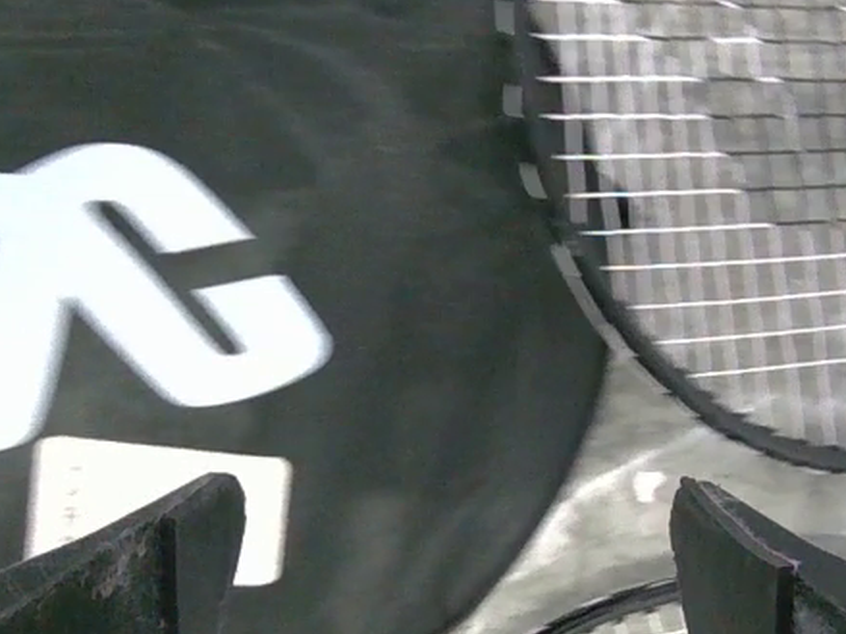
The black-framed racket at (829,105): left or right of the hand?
right
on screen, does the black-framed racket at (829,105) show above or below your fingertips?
above
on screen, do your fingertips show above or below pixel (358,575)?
above
